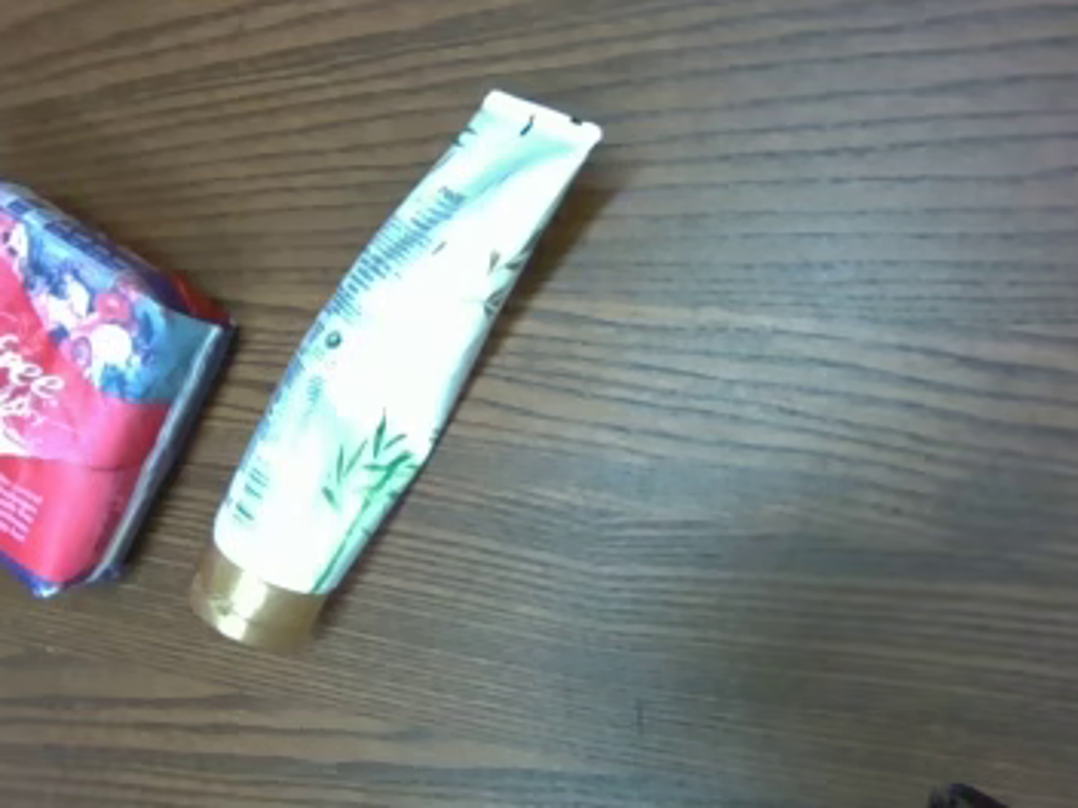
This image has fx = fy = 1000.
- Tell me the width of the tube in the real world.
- 5 centimeters
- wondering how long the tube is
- 21 centimeters
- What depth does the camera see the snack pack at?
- 35 centimeters
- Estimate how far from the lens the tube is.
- 33 centimeters
